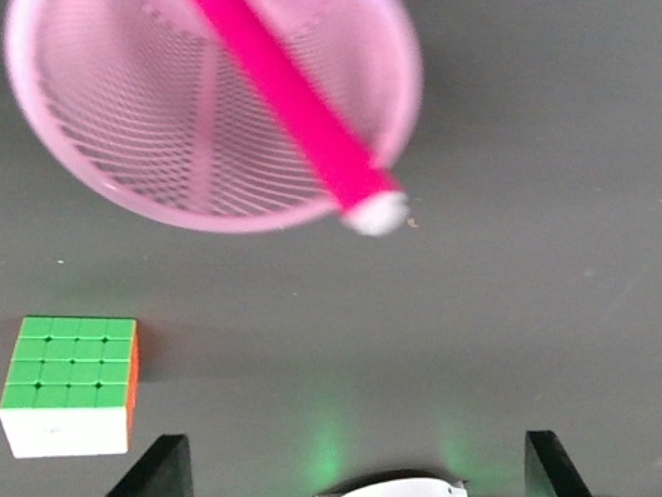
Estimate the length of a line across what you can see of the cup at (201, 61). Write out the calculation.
Actual size ≈ 9.0 cm
Opposite edges: (6, 61), (419, 61)
Size in the image = 419 - 6 = 413 px
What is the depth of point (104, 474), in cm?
49.9
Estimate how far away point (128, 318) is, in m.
0.34
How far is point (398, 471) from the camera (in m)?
0.61
